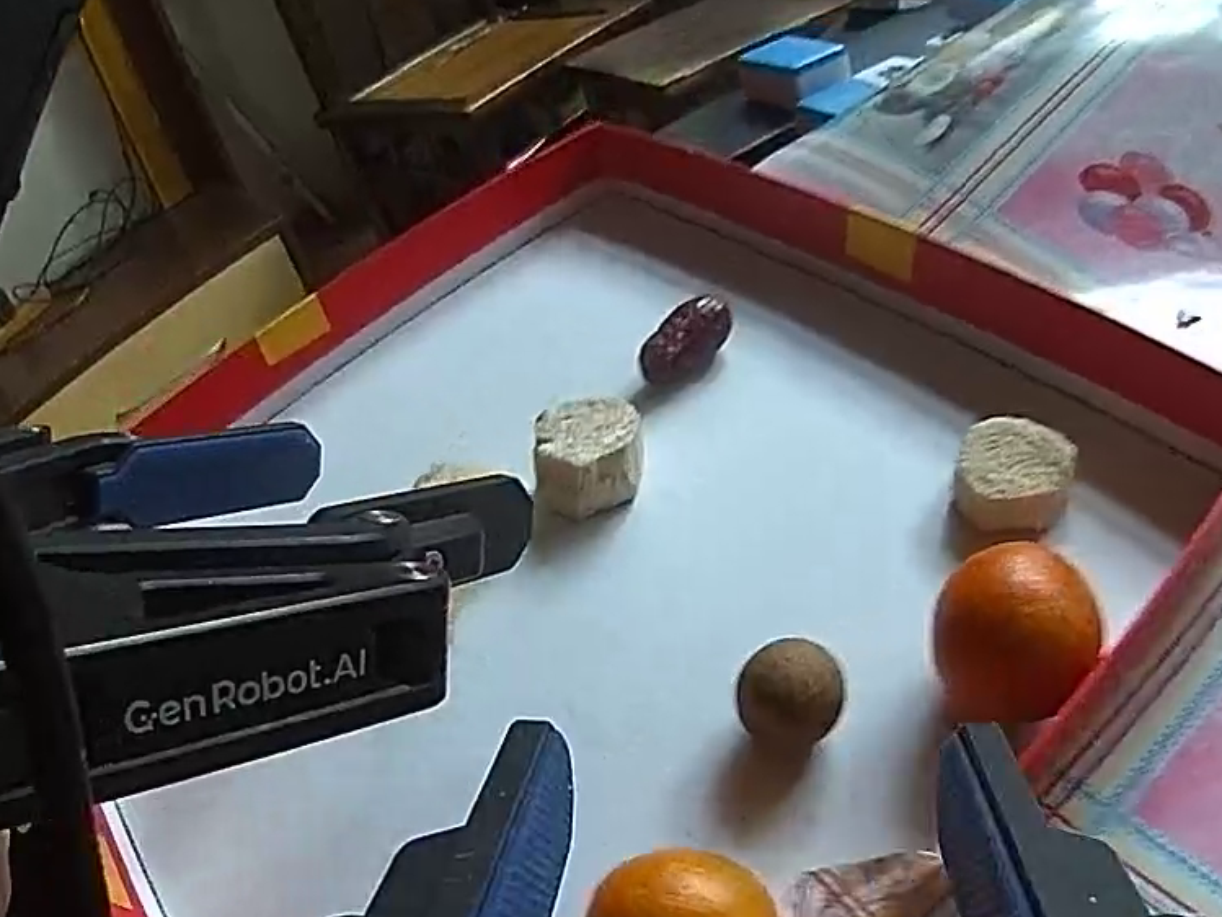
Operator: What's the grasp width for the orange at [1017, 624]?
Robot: 3.2 centimeters.
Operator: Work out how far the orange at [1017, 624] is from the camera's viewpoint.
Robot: 17.7 centimeters.
